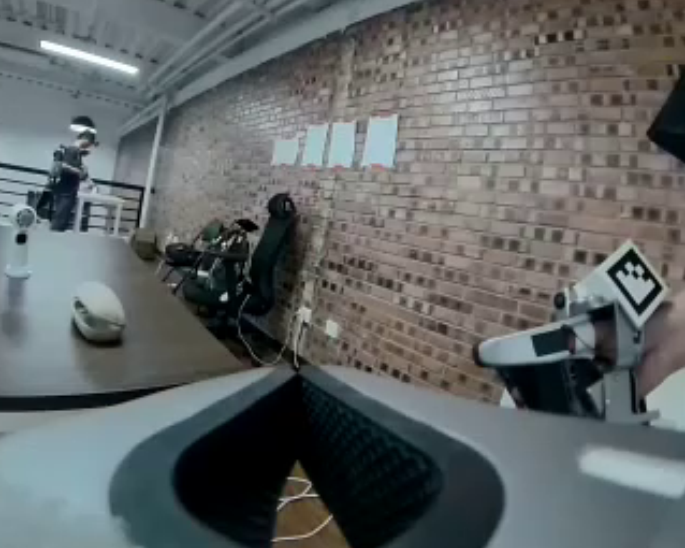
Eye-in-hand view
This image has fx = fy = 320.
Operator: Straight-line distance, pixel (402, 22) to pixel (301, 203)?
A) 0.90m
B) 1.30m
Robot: B
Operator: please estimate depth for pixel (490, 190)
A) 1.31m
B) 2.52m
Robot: A
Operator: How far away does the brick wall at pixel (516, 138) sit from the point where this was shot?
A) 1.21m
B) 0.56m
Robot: A
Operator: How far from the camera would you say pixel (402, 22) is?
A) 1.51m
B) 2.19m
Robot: A
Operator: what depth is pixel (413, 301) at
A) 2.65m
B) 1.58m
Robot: B
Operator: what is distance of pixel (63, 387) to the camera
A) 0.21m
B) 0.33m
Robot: B
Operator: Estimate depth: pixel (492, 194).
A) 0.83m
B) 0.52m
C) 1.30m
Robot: C
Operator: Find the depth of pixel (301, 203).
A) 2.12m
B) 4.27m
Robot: A
